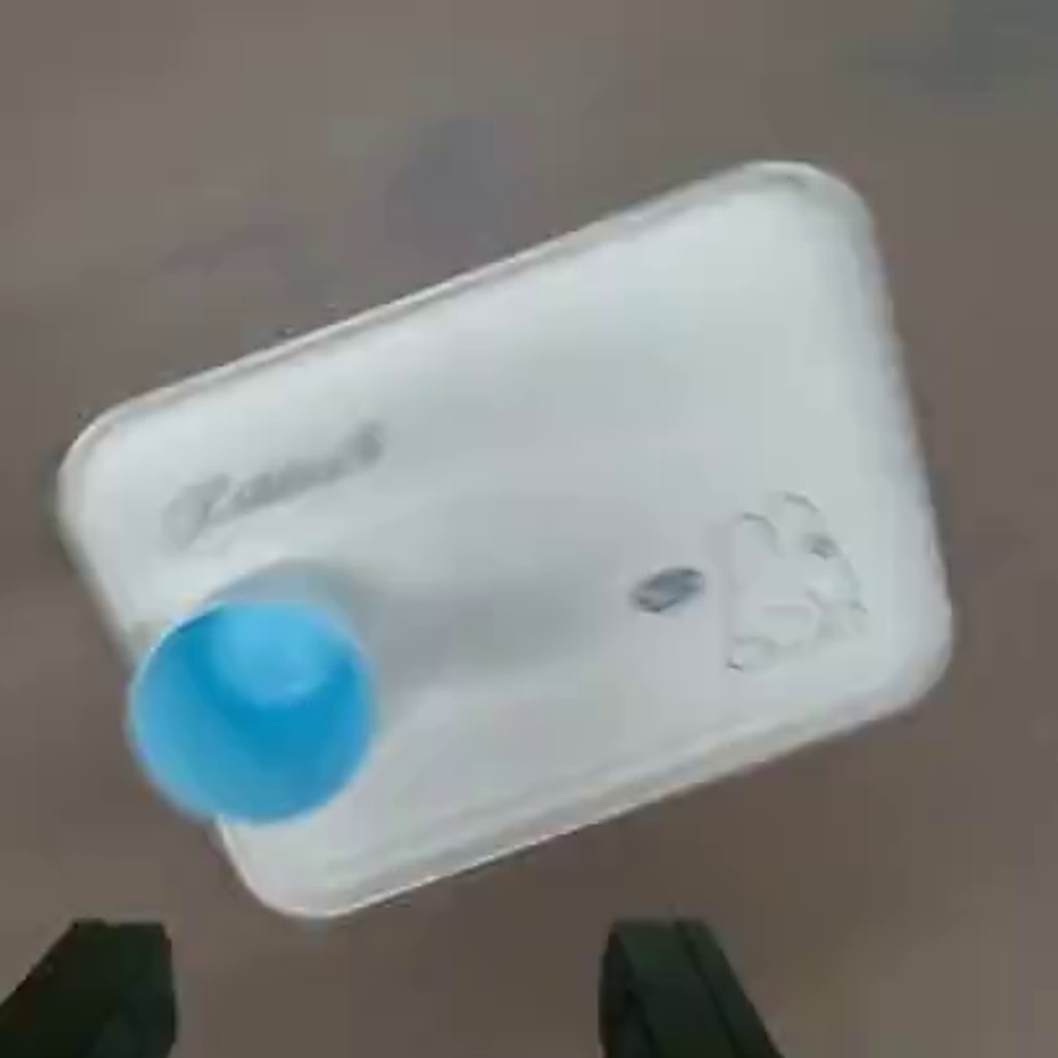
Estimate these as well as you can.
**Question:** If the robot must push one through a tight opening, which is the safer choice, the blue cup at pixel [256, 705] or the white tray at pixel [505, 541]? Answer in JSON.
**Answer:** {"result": "the blue cup"}

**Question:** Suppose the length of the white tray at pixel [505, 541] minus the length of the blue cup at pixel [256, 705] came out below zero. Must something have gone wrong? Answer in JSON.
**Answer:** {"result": "yes"}

